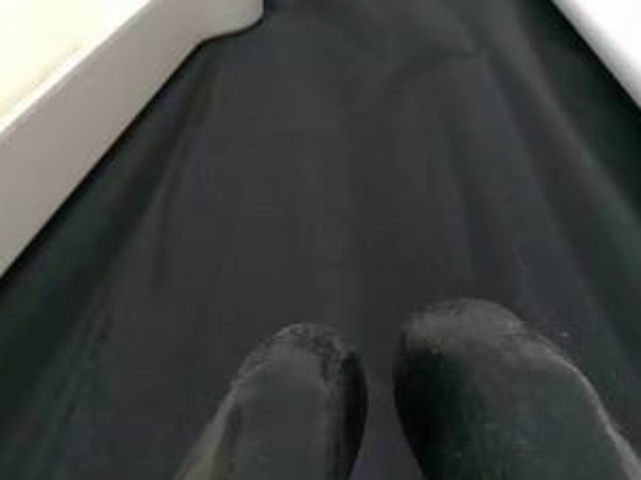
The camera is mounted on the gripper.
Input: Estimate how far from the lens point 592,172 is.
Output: 24.0cm
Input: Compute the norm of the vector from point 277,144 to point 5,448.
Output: 13.3cm
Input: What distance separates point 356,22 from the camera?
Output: 36.0cm
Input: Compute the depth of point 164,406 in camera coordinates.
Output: 17.4cm
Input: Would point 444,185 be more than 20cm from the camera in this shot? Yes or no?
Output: yes
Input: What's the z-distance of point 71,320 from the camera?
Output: 19.8cm
